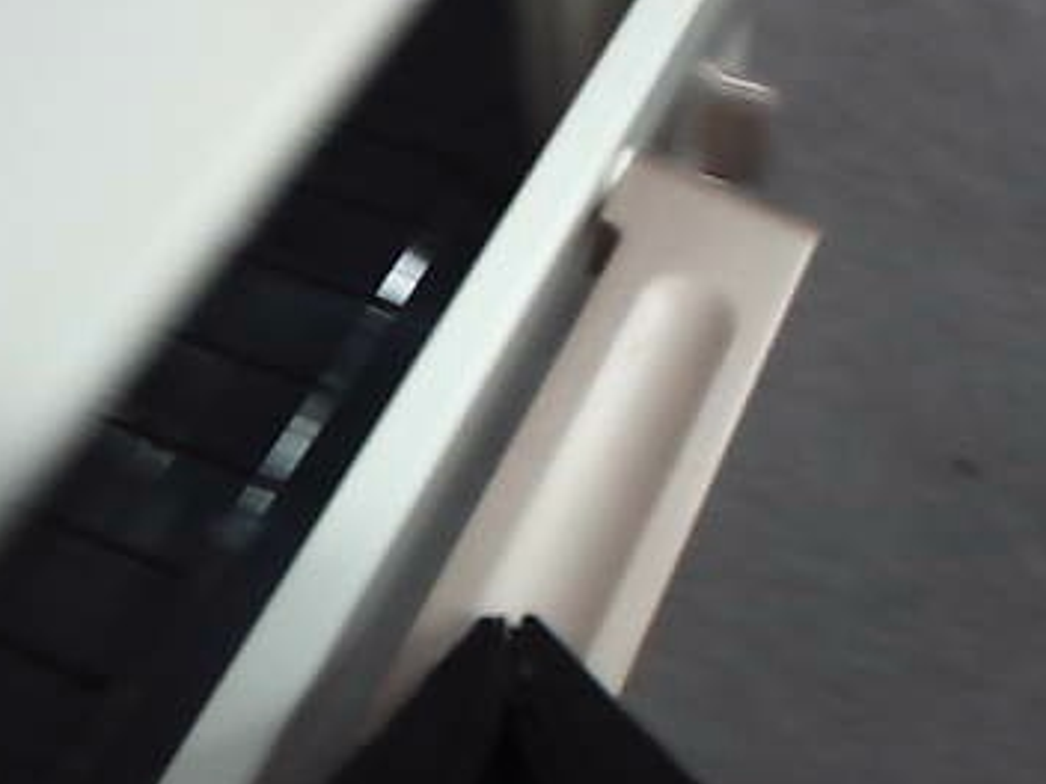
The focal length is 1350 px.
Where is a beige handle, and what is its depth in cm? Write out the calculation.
Location: (575, 539)
Edges: (517, 432), (698, 515)
Apparent size = √((698 - 517)² + (515 - 432)²) = 199 px
Physical size ≈ 2.3 cm
Depth = focal length · physical size / apparent size = 1350 · 2.3 / 199 = 15.6 cm
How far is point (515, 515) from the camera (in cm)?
15.6
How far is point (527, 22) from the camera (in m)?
0.234
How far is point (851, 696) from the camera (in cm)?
31.3
